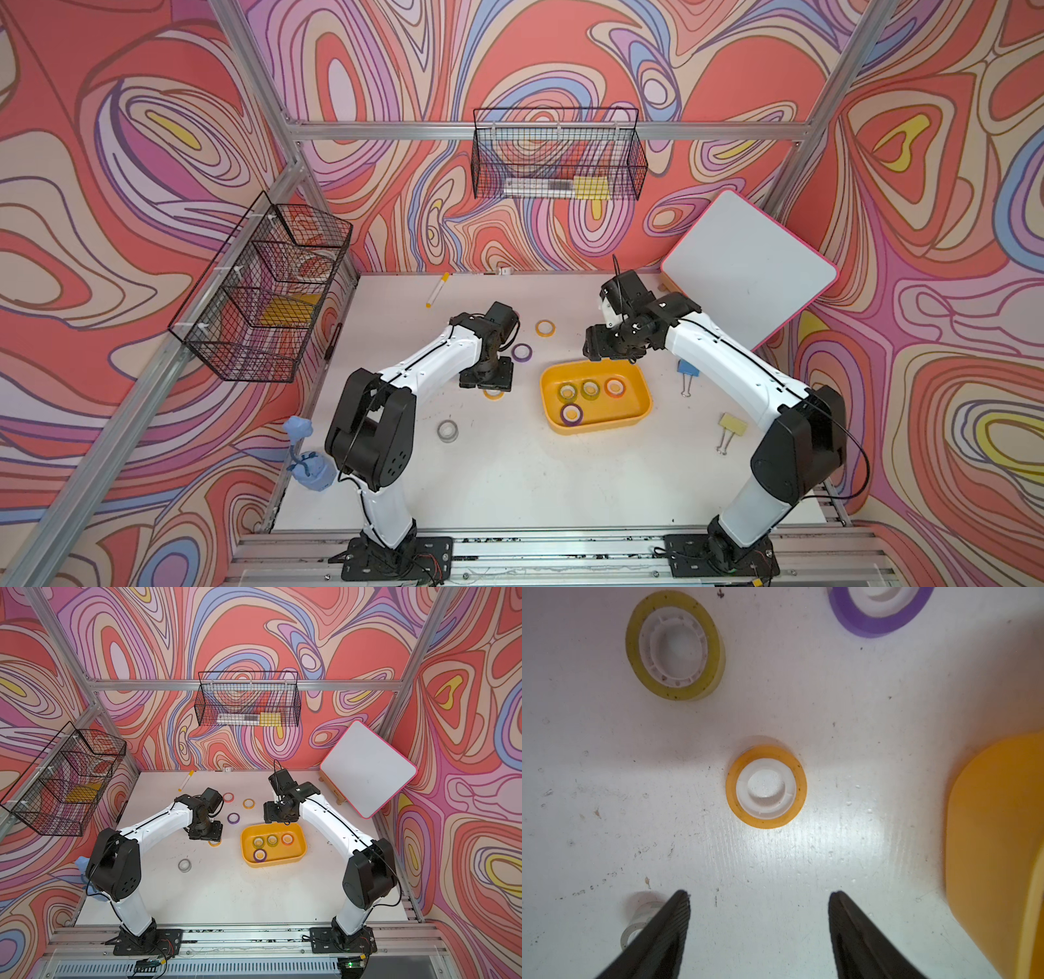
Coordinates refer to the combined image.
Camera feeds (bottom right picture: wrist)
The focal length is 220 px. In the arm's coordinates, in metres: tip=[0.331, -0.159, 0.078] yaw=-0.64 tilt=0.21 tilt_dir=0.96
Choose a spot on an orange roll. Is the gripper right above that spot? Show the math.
Orange roll: at (766, 787)
Where the gripper would land: (758, 828)
Error right in the picture: about 0.006 m
Error up in the picture: about 0.031 m
Picture right, in the arm's axes = (cos(yaw), sin(yaw)) = (cos(-0.64), sin(-0.64)) = (0.802, -0.597)
Picture up, in the arm's axes = (-sin(yaw), cos(yaw)) = (0.597, 0.802)
Move = error right * picture right + error up * picture up = 0.006 * (0.802, -0.597) + 0.031 * (0.597, 0.802) = (0.023, 0.021) m
Target = tip + move = (0.331, -0.159) + (0.023, 0.021) = (0.354, -0.138) m
Length of the move = sqrt(0.023^2 + 0.021^2) = 0.031 m
Lined up (within 0.02 m)? 0.031 >= 0.02, so no
